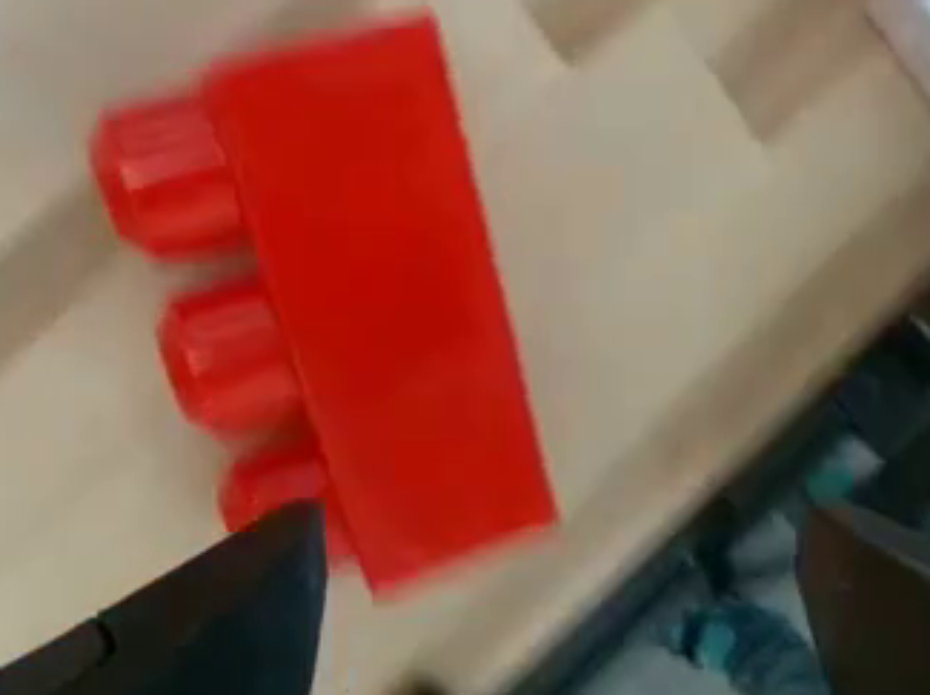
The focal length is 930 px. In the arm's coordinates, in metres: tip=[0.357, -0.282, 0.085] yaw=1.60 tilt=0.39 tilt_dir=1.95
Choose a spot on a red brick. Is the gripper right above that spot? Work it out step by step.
Red brick: pixel (330, 318)
Going straight down, the gripper lands at: (431, 412)
Error right in the picture ≈ -0.017 m
Error up in the picture ≈ 0.018 m
Picture right, in the arm's axes = (cos(yaw), sin(yaw)) = (cos(1.60), sin(1.60)) = (-0.029, 1.000)
Picture up, in the arm's axes = (-sin(yaw), cos(yaw)) = (-1.000, -0.029)
Move = error right × picture right + error up × picture up = -0.017 × (-0.029, 1.000) + 0.018 × (-1.000, -0.029) = (-0.018, -0.018) m
Goal = tip + move = (0.357, -0.282) + (-0.018, -0.018) = (0.339, -0.300) m
Length of the move = √((-0.018)² + (-0.018)²) = 0.025 m
Lined up (within 0.02 m)? 0.025 ≥ 0.02, so no
